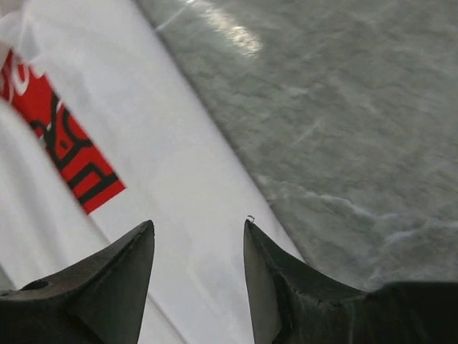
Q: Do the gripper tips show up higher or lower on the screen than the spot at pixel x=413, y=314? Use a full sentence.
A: In the image, the gripper tips appear higher than the spot at pixel x=413, y=314.
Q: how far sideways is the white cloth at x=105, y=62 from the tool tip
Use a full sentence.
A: Seen from the wrist camera, the white cloth at x=105, y=62 is offset from the fingertips by 7.8 cm left.
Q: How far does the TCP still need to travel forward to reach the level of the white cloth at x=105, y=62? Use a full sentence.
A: In the gripper's forward direction, the gap from the tips to the white cloth at x=105, y=62 measures 15.5 cm.
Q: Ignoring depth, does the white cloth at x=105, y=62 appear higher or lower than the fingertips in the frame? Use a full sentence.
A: The white cloth at x=105, y=62 is higher in the frame.
